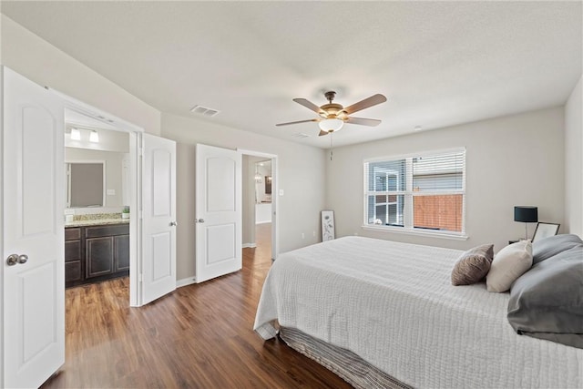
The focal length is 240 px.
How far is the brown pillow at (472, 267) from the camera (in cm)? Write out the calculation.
Endpoints: (454, 264), (491, 264)
Actual size ~ 24.6 cm
Size in the image = 491 - 454 = 37 px
Distance = focal length * actual size / size in the image = 240 * 24.6 / 37 = 159.6 cm
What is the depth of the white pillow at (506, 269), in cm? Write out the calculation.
Endpoints: (531, 243), (486, 289)
Actual size ~ 39.9 cm
Size in the image = sqrt((531 - 486)**2 + (289 - 243)**2) = 64 px
Distance = focal length * actual size / size in the image = 240 * 39.9 / 64 = 149.6 cm
